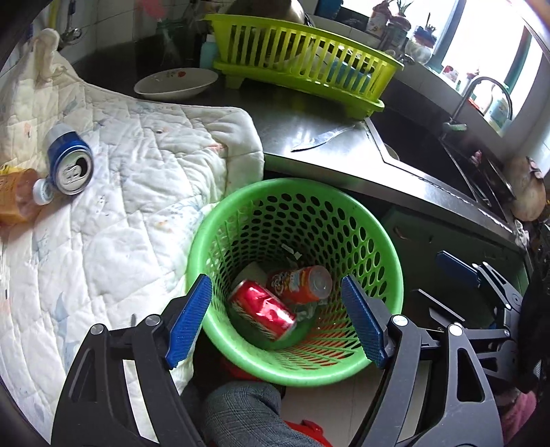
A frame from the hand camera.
<question>How much depth separates the point at (278, 131) from the point at (363, 378)?</question>
<answer>28.2 cm</answer>
<question>Depth ordering question: the point at (253, 210) in front of the point at (181, 166) relative to the camera? Write 1 for yes and 0 for no.</question>
<answer>0</answer>
<question>Tell me the distance from the viewpoint to the point at (374, 302).</question>
<answer>8.6 cm</answer>
<question>is the point at (176, 221) nearer to camera compared to the point at (151, 116)
Write 1 for yes and 0 for no.</question>
<answer>1</answer>
<question>distance from the point at (151, 116) to the point at (363, 378)?</question>
<answer>99.9 cm</answer>
